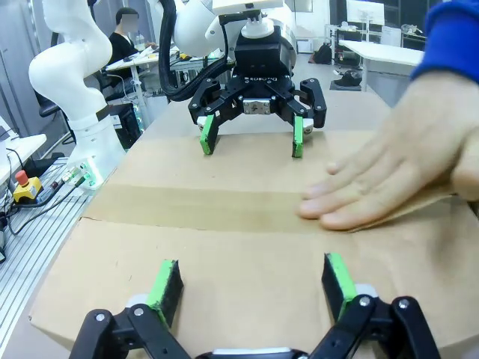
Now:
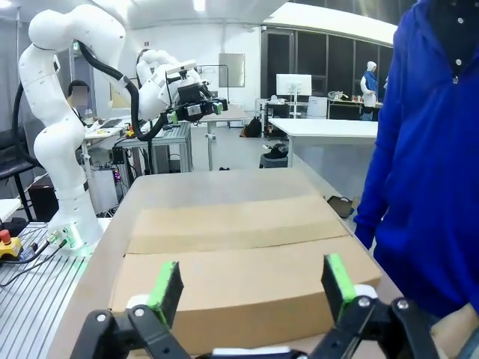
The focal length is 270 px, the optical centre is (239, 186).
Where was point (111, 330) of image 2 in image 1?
on the gripper
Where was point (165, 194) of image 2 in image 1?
hidden
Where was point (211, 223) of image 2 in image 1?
[235, 164]
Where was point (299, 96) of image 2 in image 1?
[371, 25]
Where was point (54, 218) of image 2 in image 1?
[73, 153]
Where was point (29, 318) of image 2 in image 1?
[32, 273]
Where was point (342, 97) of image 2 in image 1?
[416, 32]
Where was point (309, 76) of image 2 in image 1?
[381, 5]
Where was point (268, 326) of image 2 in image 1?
out of view
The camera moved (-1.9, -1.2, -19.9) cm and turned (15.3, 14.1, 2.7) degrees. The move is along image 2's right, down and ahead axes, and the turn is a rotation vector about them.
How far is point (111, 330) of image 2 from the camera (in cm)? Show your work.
Match in image 1: it moves with the camera, so can't triangulate
Estimated depth ~ 8.8 cm
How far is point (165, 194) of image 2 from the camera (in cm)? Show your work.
Match in image 1: hidden, so can't triangulate
Estimated depth ~ 79.6 cm
